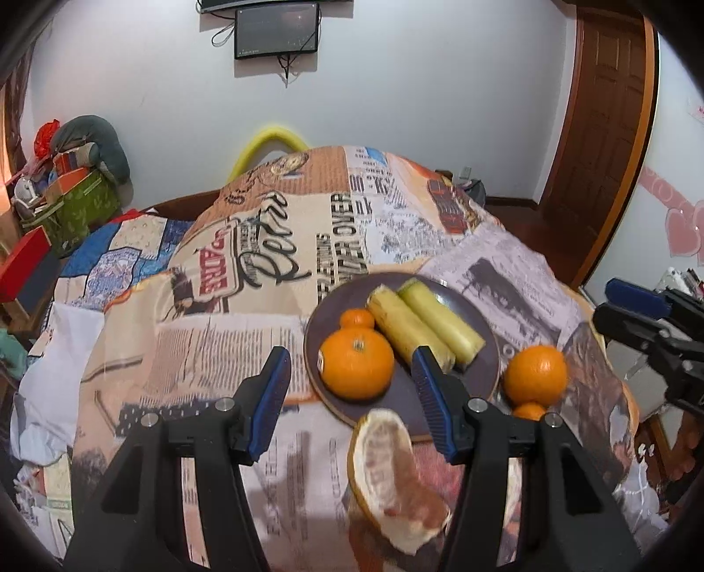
how far away is point (261,389) from the camera in this shot
Answer: ~8.8 centimetres
What is the direct line distance between the small tangerine located at (528,410) and point (149,296)?
Answer: ~44.4 centimetres
Which sits in front relative to the camera, the small tangerine located at (528,410) or the newspaper-print cloth located at (198,343)?
Answer: the small tangerine
Which has the larger depth value, the dark round plate located at (396,398) or point (269,254)?
Answer: point (269,254)
